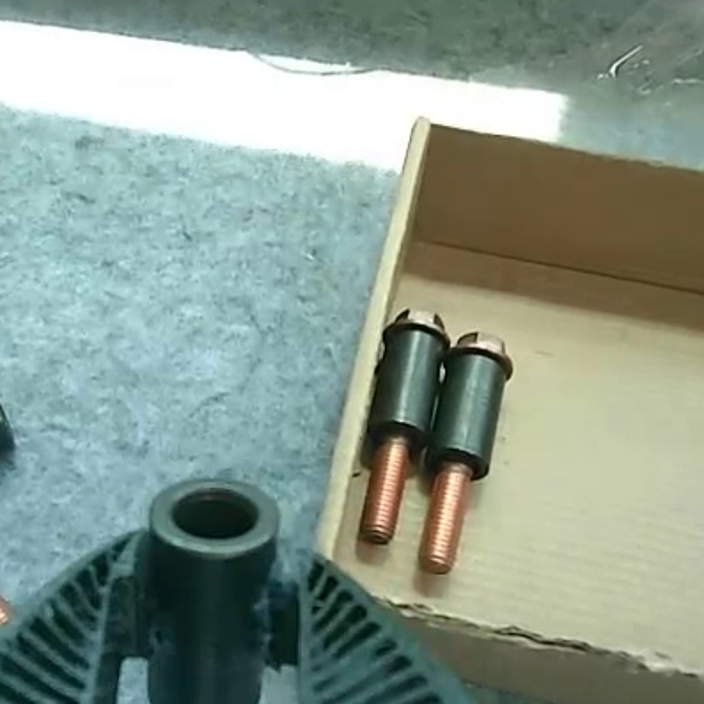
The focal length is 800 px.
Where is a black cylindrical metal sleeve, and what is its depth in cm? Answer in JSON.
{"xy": [222, 648], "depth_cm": 11.5}
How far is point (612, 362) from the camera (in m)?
0.259
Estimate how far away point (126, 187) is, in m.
0.300
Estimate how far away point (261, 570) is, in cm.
11.1
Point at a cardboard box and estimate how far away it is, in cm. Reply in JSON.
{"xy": [625, 582], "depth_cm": 21.9}
